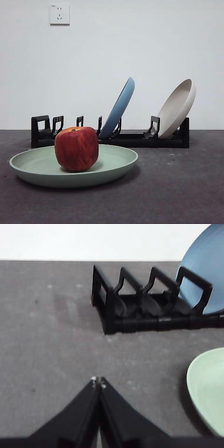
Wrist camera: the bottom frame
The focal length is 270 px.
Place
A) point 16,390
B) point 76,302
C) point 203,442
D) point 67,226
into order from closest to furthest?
point 203,442 → point 16,390 → point 76,302 → point 67,226

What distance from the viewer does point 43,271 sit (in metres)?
0.653

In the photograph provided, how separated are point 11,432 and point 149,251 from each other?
696mm

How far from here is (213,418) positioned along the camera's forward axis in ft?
0.962

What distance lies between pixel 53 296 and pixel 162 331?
228 millimetres

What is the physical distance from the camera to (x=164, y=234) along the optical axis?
79.8cm

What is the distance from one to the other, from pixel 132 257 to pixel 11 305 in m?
0.451

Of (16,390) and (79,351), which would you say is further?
(79,351)

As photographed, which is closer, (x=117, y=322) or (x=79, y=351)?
(x=79, y=351)

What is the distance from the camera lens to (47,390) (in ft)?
1.007

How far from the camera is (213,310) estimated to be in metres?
0.451

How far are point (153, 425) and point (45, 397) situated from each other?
231 mm

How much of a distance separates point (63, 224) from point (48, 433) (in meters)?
0.725

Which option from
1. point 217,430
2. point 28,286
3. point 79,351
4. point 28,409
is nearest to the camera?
point 217,430

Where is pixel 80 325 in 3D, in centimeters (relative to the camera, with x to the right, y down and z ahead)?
(-5.2, -1.8, 44.3)

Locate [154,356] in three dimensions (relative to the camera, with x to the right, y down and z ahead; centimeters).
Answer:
(6.1, 3.0, 38.8)

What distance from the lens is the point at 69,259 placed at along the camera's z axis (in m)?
0.765

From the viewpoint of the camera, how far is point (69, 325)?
0.438 metres

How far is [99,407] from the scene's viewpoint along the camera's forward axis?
113 mm

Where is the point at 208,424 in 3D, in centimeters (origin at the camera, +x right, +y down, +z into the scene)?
(9.2, 8.5, 26.3)

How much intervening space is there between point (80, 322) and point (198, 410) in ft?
0.816

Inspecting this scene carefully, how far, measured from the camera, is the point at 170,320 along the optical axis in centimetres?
45.3

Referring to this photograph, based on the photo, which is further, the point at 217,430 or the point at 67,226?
the point at 67,226
